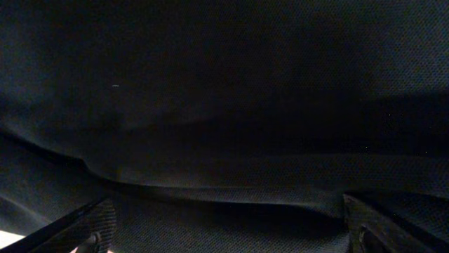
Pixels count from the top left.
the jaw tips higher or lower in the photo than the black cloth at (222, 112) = lower
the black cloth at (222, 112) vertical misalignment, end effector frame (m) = up: 0.034
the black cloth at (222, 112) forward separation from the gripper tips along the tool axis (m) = 0.024
